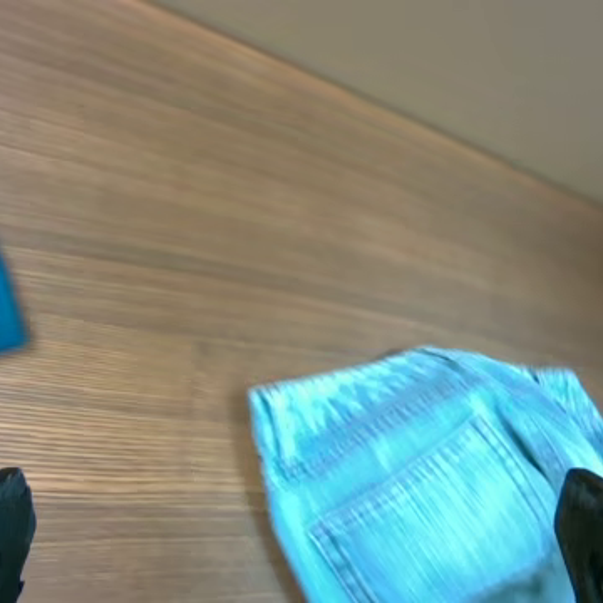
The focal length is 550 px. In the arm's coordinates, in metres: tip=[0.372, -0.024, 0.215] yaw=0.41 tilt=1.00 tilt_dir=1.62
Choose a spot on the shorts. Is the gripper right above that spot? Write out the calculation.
Shorts: at (434, 478)
Going straight down, the gripper lands at: (80, 536)
Error right in the picture: about 0.186 m
Error up in the picture: about 0.037 m
Picture right, in the arm's axes = (cos(yaw), sin(yaw)) = (cos(0.41), sin(0.41)) = (0.917, 0.399)
Picture up, in the arm's axes = (-sin(yaw), cos(yaw)) = (-0.399, 0.917)
Move = error right * picture right + error up * picture up = 0.186 * (0.917, 0.399) + 0.037 * (-0.399, 0.917) = (0.156, 0.108) m
Target = tip + move = (0.372, -0.024) + (0.156, 0.108) = (0.528, 0.084) m
Length of the move = sqrt(0.156^2 + 0.108^2) = 0.190 m
Lined up (within 0.02 m)? 0.190 >= 0.02, so no
